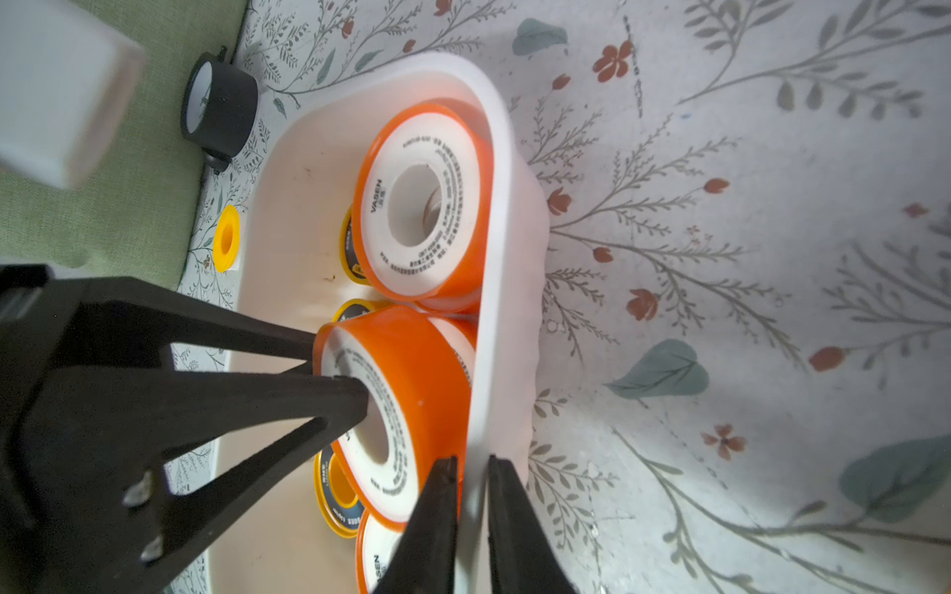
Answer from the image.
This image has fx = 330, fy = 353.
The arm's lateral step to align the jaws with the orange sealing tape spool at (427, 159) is 2 centimetres to the left.
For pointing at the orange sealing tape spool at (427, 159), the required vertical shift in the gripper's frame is up.
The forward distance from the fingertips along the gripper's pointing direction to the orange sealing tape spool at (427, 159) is 7 centimetres.
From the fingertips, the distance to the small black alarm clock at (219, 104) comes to 41 centimetres.
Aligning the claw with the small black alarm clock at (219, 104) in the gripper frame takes 25 centimetres to the left and 10 centimetres up.
